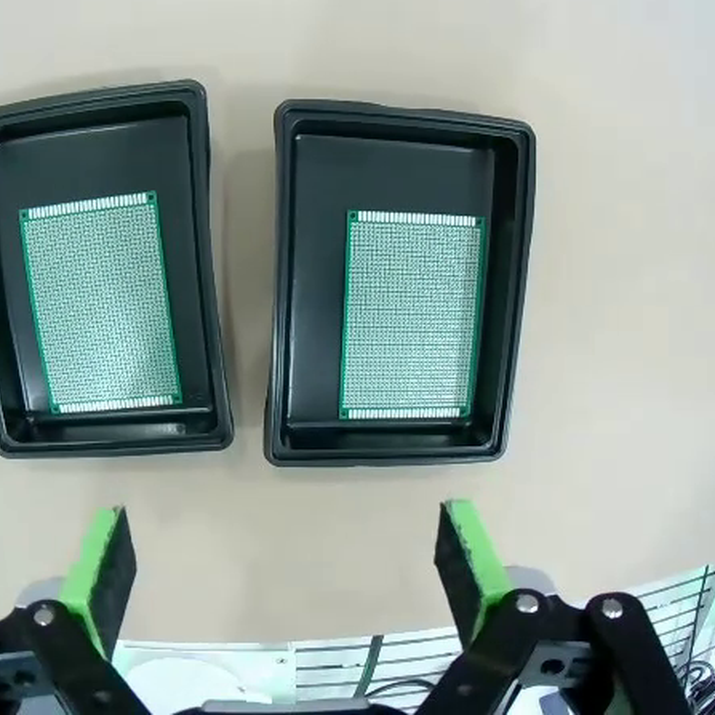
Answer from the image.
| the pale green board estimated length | 0.12 meters |
